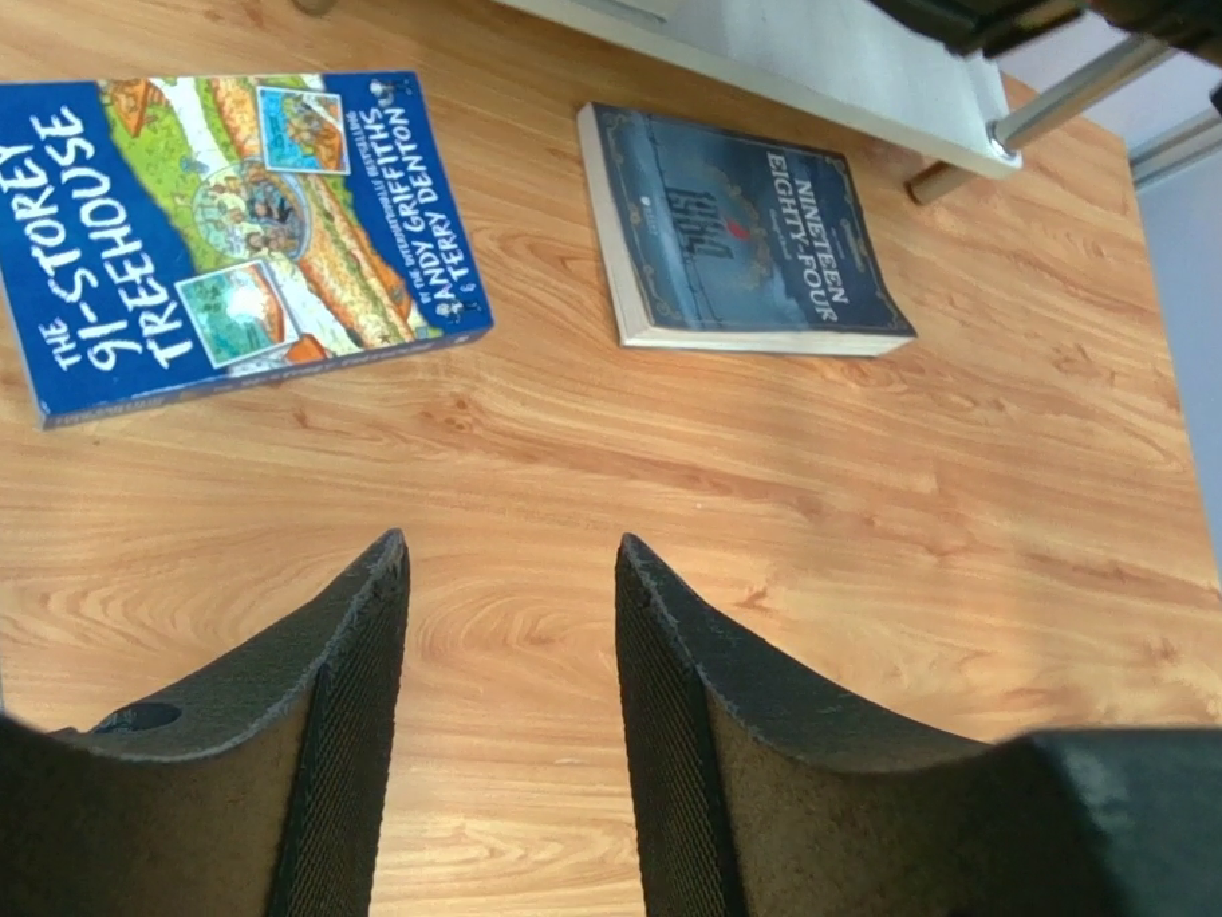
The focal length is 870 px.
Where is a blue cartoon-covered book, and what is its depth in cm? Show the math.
Position in the image: (232, 251)
Edges: (195, 77), (257, 382)
Size in the image = sqrt((257 - 195)^2 + (382 - 77)^2) = 311 px
Real size ≈ 13.4 cm
Distance from the camera = focal length * real size / size in the image = 870 * 13.4 / 311 = 37.5 cm
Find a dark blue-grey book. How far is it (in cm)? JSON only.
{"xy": [726, 208], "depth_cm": 51.9}
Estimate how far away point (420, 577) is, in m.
0.39
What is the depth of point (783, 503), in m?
0.50
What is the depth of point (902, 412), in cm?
57.5
